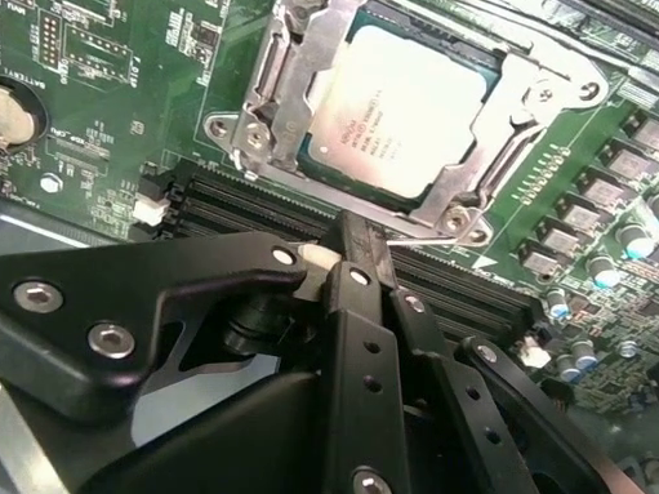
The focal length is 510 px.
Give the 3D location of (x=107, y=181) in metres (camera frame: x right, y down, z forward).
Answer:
(-0.080, -0.024, 0.184)

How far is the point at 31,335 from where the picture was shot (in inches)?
2.47

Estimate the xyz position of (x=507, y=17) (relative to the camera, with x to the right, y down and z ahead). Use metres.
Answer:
(0.047, -0.060, 0.136)

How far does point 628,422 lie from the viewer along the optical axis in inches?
9.13

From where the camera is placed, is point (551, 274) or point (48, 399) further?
point (551, 274)

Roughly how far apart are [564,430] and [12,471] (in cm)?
9.5

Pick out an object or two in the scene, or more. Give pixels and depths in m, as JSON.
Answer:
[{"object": "metal-framed socket", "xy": [283, 76], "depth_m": 0.148}, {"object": "green motherboard", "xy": [101, 39], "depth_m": 0.153}, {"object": "coin battery", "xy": [8, 108], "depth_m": 0.163}, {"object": "cpu", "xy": [405, 103], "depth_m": 0.147}]

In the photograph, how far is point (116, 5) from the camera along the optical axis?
5.76 inches

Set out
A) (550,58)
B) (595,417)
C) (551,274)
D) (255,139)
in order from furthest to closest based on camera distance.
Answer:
(595,417) > (551,274) > (255,139) > (550,58)

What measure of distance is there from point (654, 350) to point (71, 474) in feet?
0.724

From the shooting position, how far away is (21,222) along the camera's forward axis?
0.626 feet

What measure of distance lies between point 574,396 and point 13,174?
24.6cm

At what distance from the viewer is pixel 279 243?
114 mm

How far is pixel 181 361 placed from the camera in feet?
0.322

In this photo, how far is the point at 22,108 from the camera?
0.162 meters

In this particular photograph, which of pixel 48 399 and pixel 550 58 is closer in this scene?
pixel 48 399

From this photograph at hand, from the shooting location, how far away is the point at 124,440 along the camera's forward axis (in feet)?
0.218

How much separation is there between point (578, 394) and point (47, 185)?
237 millimetres
